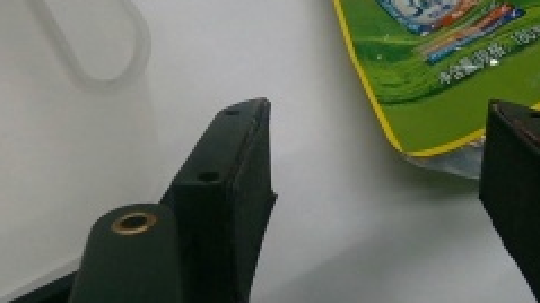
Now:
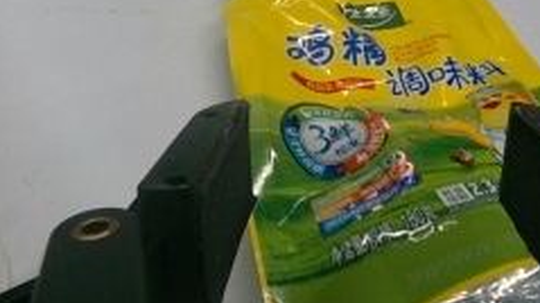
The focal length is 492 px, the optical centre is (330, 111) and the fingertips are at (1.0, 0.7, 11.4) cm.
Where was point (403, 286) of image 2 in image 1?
[521, 89]
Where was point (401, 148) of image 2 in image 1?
out of view
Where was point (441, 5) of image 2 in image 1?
out of view
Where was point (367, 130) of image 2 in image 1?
out of view
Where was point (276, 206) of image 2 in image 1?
[378, 50]
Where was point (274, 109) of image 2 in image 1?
out of view
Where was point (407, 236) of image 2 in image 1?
[520, 50]
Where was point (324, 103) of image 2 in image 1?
out of view
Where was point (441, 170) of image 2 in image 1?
out of view
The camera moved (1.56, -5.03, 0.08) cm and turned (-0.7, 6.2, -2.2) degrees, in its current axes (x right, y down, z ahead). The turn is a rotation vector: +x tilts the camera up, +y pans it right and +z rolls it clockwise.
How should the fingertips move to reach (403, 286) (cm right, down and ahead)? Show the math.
Same point in image 1: (521, 89)
Lens distortion: small
Without the rotation = (521, 89) rotated by (0.7, -6.2, 2.2) degrees = (463, 90)
Disparity in y = 90 - 286 = -196 px
Pixels from centre = 90 - 111 = -21 px
Depth = (focal length * move down - pixels from centre * move ahead) / disparity = (492 * (-5.03) - (-21) * 0.08) / (-196) = (-2474.76 - (-1.68)) / (-196) = -2473.08 / (-196) = 12.6 cm
Right of the camera = (x - centre x) * depth / focal length = (403 - 330) * 12.6 / 492 = 1.9 cm
Down from the camera = (y - centre y) * depth / focal length = (286 - 111) * 12.6 / 492 = 4.5 cm
Offset = (right, down, depth) - fingertips = (1.9, 4.5, 12.6) - (1.0, 0.7, 11.4) = (0.9, 3.8, 1.2) cm
Between the fingers? no
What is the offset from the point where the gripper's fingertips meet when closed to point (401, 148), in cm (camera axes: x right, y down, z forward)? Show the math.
Same point in image 1: out of view, so can't triangulate
Depth: about 16.6 cm
Right of the camera = (x - centre x) * depth / focal length = (401 - 330) * 16.6 / 492 = 2.4 cm
Down from the camera = (y - centre y) * depth / focal length = (148 - 111) * 16.6 / 492 = 1.2 cm
Offset = (right, down, depth) - fingertips = (2.4, 1.2, 16.6) - (1.0, 0.7, 11.4) = (1.4, 0.5, 5.2) cm
Between the fingers? no
